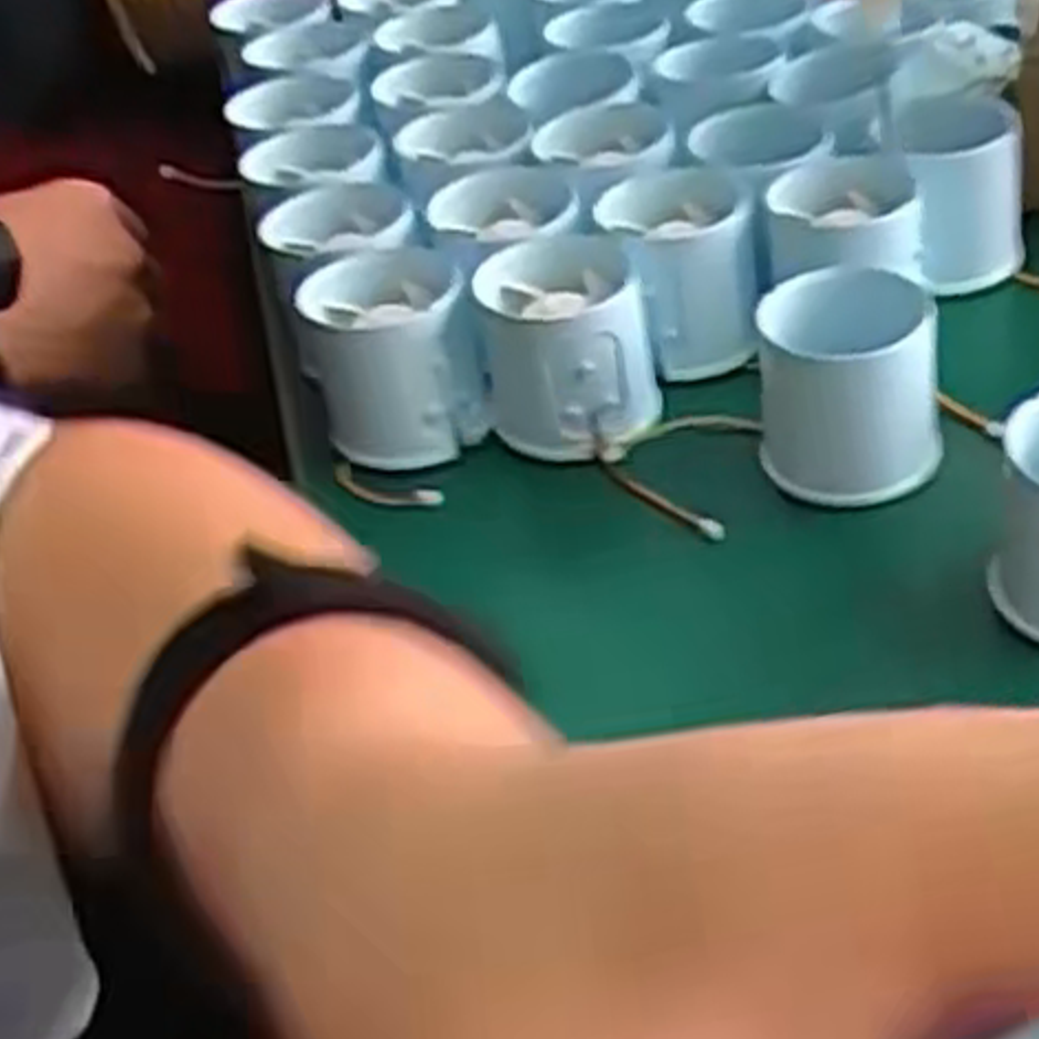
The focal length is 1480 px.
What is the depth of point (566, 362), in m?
0.46
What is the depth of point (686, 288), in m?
0.49
